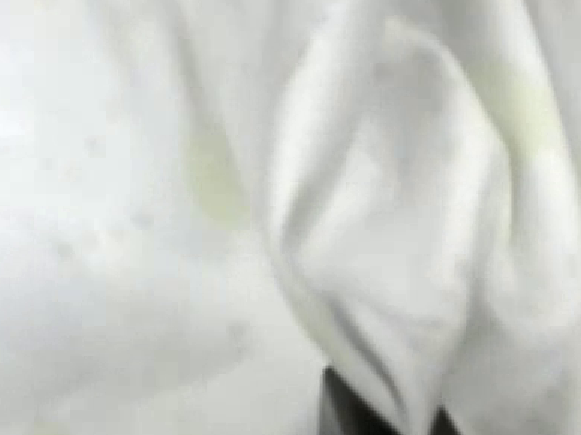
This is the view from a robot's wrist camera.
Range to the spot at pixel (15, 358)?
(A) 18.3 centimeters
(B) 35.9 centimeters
A

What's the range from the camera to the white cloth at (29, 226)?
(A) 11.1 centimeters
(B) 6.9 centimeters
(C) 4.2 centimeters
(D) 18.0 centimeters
D

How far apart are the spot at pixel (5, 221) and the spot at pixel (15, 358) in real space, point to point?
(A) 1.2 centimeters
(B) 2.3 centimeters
B

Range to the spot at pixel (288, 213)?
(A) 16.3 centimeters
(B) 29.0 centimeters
A

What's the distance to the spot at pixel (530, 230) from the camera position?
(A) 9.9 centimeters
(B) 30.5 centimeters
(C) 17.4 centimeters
C

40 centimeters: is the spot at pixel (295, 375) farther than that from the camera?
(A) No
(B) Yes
A

